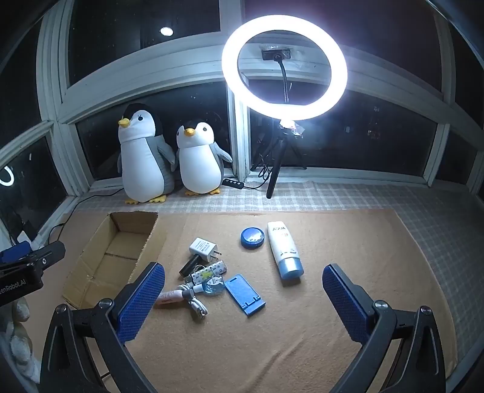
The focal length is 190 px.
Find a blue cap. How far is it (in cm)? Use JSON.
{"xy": [251, 236], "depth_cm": 38.5}
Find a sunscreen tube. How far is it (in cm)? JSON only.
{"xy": [286, 255], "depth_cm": 32.4}
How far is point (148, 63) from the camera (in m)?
0.34
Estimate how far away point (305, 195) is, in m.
0.52
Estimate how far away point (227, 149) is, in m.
0.57
